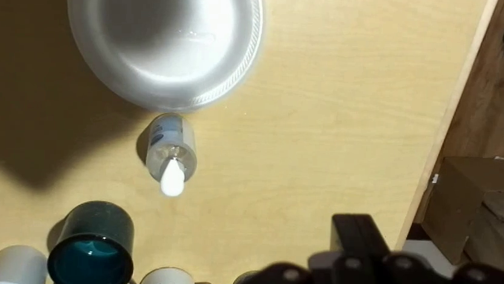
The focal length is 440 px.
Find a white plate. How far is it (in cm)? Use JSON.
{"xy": [166, 28], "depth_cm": 53.2}
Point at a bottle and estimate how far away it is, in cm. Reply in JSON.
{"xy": [171, 155], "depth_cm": 50.3}
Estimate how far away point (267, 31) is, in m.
0.561
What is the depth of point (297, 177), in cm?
68.1
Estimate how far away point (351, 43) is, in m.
0.591
